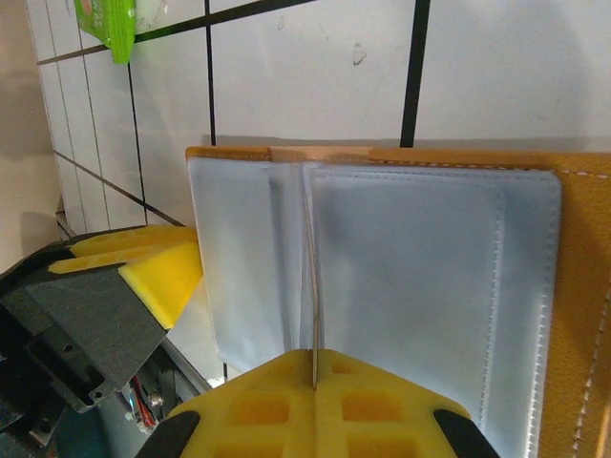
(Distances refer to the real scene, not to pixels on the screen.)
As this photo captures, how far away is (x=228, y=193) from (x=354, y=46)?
0.226ft

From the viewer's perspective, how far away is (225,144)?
0.526 ft

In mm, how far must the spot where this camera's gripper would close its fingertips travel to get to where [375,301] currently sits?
26

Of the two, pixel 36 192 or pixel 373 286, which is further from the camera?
pixel 36 192

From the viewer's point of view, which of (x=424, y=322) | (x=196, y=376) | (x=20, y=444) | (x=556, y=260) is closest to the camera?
(x=556, y=260)

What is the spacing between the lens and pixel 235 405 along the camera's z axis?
0.069 m

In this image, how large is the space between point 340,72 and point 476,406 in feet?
0.305

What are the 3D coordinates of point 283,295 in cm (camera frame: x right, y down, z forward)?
(-0.8, 2.2, 13.3)

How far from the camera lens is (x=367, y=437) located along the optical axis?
58mm

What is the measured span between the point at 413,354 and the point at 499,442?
0.026 metres

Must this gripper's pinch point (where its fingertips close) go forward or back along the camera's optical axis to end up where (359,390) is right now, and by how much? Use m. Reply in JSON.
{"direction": "back", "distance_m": 0.023}

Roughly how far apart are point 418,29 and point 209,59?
0.099m

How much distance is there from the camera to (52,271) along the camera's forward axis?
152 mm

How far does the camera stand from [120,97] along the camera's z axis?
246 millimetres

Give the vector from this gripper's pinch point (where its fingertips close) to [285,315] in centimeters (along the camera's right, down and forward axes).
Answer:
(-0.9, -0.5, 4.2)

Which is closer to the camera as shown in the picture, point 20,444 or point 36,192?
point 20,444

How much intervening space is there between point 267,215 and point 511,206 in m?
0.076

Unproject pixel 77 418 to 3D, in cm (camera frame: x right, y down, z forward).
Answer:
(-35.2, 28.7, 57.7)

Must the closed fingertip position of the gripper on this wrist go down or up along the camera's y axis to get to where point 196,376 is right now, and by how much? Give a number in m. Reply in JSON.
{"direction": "down", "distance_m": 0.060}

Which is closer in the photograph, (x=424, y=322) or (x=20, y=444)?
(x=424, y=322)

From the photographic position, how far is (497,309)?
79 millimetres

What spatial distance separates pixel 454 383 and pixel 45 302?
0.476 ft

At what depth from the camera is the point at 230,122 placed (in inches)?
6.05

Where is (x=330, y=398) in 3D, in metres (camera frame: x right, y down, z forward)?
(0.005, 0.030, 0.067)

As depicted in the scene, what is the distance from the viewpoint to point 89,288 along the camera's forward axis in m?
0.143

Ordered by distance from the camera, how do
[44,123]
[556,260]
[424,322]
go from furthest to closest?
[44,123] → [424,322] → [556,260]

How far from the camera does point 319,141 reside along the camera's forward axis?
11.8 cm
